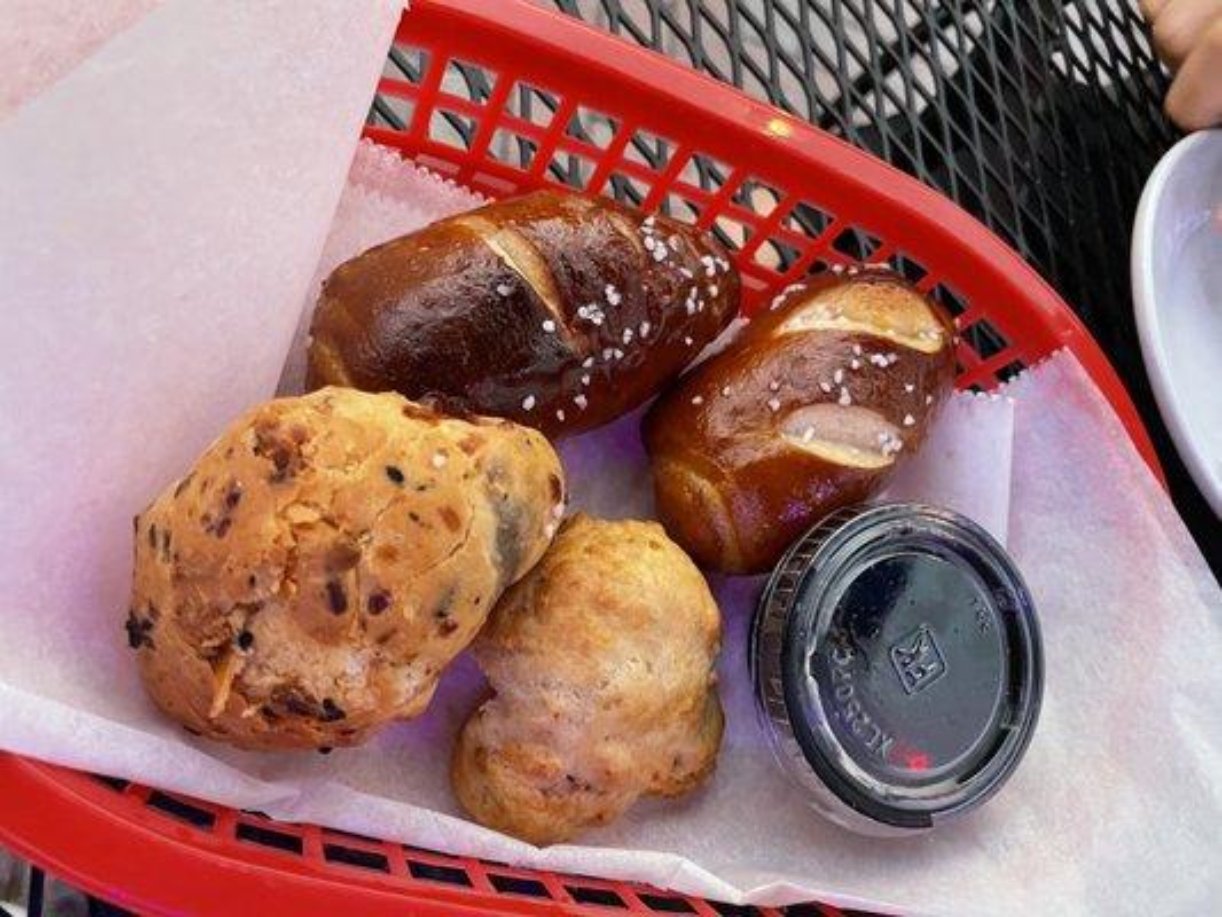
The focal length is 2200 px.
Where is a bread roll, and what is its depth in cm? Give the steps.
Location: (333, 562)
Opposite edges: (145, 672), (544, 443)
Size in the image = √((544 − 145)² + (672 − 443)²) = 460 px
Physical size ≈ 8.3 cm
Depth = focal length × physical size / size in the image = 2200 × 8.3 / 460 = 39.7 cm
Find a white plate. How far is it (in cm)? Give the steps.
Location: (1184, 301)
Opposite edges: (1179, 145), (1220, 516)
Size in the image = √((1220 − 1179)² + (516 − 145)²) = 373 px
Physical size ≈ 9.2 cm
Depth = focal length × physical size / size in the image = 2200 × 9.2 / 373 = 54.3 cm
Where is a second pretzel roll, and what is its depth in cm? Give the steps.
Location: (799, 416)
Opposite edges: (668, 530), (929, 299)
Size in the image = √((929 − 668)² + (530 − 299)²) = 349 px
Physical size ≈ 7.5 cm
Depth = focal length × physical size / size in the image = 2200 × 7.5 / 349 = 47.3 cm
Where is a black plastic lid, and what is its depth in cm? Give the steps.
Location: (906, 661)
Opposite edges: (876, 507), (936, 819)
Size in the image = √((936 − 876)² + (819 − 507)²) = 318 px
Physical size ≈ 6.8 cm
Depth = focal length × physical size / size in the image = 2200 × 6.8 / 318 = 47.0 cm
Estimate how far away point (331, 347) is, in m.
0.44
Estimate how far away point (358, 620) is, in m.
0.39
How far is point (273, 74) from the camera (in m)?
0.43
